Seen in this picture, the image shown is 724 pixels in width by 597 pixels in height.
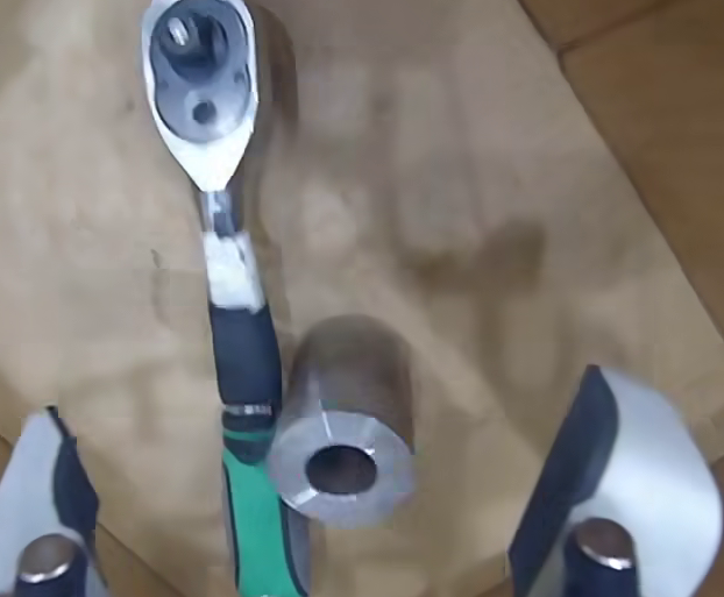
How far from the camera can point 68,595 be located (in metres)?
0.072

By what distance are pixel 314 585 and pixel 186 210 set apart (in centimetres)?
15.2

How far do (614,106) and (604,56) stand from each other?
17 millimetres

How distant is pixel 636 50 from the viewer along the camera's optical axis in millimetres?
130

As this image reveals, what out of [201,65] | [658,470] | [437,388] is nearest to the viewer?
[658,470]

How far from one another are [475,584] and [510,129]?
6.68 inches

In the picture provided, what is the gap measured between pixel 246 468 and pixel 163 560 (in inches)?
2.70

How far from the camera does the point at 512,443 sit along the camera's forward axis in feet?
0.649

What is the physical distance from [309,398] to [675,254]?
12.4 centimetres

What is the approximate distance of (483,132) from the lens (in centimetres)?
16.9

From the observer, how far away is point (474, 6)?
0.159m

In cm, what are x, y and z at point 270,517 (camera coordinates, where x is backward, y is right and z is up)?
(-18.3, -3.2, -7.6)

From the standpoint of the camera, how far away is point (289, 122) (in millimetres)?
166

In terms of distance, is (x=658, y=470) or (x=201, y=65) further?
(x=201, y=65)

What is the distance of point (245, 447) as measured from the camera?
176mm

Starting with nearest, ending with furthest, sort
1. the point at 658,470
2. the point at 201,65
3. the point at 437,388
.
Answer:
the point at 658,470 < the point at 201,65 < the point at 437,388

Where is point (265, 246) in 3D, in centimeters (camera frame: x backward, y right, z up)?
(-17.5, -3.1, 1.4)

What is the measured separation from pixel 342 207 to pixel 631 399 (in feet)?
0.348

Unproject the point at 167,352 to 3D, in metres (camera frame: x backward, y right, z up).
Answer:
(-0.186, -0.067, -0.020)

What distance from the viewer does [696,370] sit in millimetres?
191

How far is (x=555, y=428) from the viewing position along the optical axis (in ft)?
0.644

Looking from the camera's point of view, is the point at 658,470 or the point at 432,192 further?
the point at 432,192

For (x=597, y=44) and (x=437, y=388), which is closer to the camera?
(x=597, y=44)
